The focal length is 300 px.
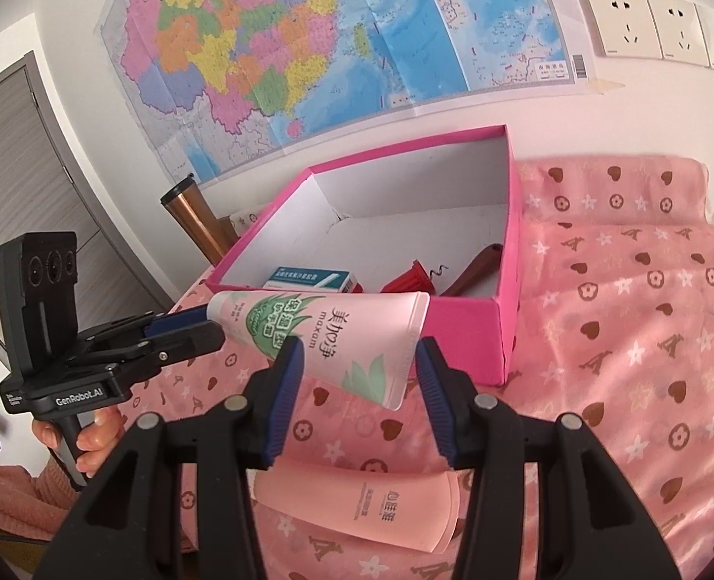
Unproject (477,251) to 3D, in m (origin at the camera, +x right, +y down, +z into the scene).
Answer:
(0.131, -0.041, 0.313)

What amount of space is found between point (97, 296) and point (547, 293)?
1646 mm

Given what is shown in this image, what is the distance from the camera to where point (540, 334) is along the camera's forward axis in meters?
0.218

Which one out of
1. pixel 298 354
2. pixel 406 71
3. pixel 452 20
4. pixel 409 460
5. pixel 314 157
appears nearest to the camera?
pixel 298 354

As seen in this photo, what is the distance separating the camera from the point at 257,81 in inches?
15.20

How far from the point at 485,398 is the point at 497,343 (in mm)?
97

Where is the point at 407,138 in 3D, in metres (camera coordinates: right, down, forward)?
(0.069, -0.203, 0.372)

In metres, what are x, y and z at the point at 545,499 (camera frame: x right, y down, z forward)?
(0.049, 0.056, 0.054)

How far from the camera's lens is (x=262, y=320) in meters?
0.158

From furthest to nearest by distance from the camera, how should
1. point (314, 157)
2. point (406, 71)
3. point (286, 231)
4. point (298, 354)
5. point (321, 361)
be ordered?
point (314, 157), point (286, 231), point (406, 71), point (321, 361), point (298, 354)

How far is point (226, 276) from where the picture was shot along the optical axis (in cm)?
32.9

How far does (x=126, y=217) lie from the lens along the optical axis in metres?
1.122

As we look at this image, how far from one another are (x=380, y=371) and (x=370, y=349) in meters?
0.010

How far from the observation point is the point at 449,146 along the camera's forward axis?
316mm

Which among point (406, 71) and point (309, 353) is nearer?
point (309, 353)

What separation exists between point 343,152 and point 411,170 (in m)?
0.128

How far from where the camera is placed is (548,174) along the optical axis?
28.8 centimetres

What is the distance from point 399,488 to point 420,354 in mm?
121

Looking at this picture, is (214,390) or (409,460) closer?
(409,460)

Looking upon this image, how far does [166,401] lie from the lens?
34.8 centimetres

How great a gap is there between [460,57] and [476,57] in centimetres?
1.9

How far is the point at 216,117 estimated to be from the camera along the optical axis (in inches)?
18.75

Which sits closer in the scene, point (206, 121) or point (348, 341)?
point (348, 341)
